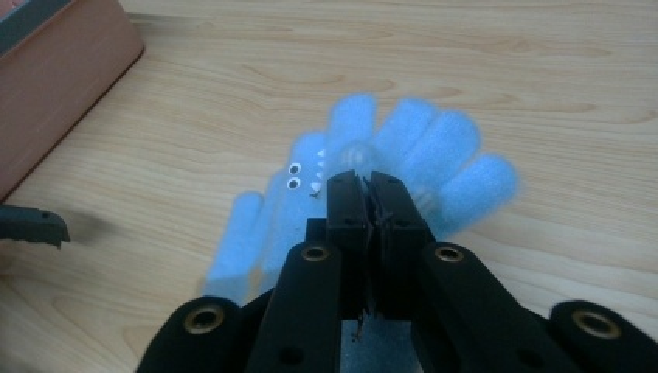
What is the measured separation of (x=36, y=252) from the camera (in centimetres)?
23.0

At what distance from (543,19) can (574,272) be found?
0.219m

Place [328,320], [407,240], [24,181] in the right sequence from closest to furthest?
[328,320], [407,240], [24,181]

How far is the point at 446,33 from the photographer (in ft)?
0.943

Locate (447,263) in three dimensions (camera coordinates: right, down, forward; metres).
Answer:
(0.025, 0.016, 0.070)

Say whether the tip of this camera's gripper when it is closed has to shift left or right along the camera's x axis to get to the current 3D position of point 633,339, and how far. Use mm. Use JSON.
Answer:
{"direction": "right", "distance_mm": 39}

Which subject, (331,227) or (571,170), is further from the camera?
(571,170)

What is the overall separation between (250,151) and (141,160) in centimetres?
8.9

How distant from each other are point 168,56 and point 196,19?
63mm

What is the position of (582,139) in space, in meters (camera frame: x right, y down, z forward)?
(0.160, -0.029, 0.210)

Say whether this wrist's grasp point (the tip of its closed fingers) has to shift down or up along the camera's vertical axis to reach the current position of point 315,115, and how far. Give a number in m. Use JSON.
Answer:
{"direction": "up", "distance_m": 0.060}

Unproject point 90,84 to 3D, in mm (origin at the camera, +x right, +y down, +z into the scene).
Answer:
(-214, -91, 302)

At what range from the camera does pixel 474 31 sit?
0.283 m

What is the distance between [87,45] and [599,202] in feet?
1.302

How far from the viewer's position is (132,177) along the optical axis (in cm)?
25.3

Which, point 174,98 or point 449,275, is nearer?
point 449,275

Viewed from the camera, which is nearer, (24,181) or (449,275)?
(449,275)

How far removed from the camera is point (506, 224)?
189 mm

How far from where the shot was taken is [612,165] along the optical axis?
0.197 metres

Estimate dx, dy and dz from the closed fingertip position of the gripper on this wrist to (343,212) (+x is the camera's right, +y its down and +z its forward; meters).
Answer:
(-0.005, 0.000, -0.027)

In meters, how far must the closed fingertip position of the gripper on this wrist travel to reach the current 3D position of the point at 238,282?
0.110

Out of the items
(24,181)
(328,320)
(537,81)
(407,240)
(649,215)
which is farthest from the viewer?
(24,181)

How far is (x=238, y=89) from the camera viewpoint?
291 millimetres

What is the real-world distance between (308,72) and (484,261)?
7.98 inches

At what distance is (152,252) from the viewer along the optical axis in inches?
8.48

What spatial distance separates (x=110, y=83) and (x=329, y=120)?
0.226m

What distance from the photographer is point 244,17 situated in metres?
0.354
